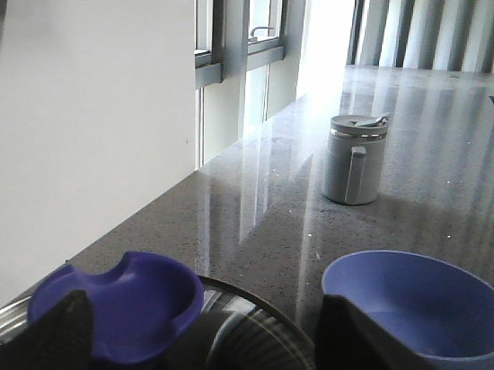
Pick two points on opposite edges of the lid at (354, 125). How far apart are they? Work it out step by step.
Actual size ≈ 8.3 cm
Opposite edges: (330, 125), (387, 125)
Size in pixels = 387 − 330 = 57 px
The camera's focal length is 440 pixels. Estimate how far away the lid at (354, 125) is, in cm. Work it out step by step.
Distance from the camera = focal length × actual size / size in pixels = 440 × 8.3 / 57 = 64.1 cm
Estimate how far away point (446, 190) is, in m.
0.749
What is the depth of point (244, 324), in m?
0.207
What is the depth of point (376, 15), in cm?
215.9
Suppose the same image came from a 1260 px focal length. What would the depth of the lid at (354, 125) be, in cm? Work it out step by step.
Distance from the camera = focal length × actual size / size in pixels = 1260 × 8.3 / 57 = 183.5 cm
